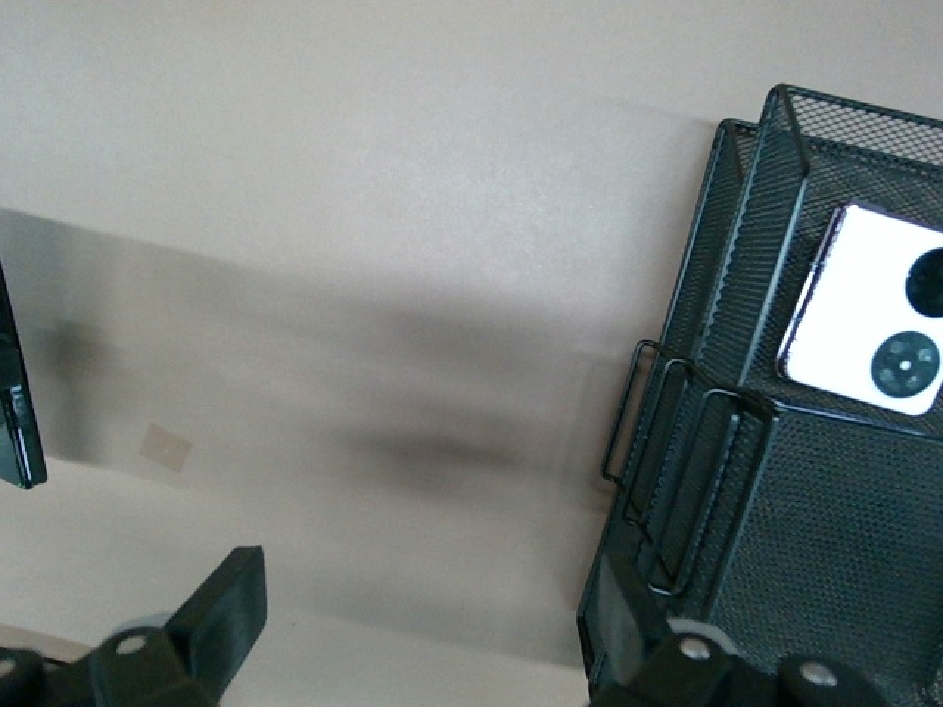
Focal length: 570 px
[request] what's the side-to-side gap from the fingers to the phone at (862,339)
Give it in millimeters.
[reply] The horizontal offset in the image from the tool tip to the phone at (862,339) is 193 mm right.
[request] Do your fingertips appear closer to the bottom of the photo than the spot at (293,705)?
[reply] No.
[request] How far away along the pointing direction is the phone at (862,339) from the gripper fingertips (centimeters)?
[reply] The forward distance from the fingertips along the gripper's pointing direction to the phone at (862,339) is 10.6 cm.
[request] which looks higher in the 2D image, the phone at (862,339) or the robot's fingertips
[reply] The phone at (862,339) is higher in the 2D image.
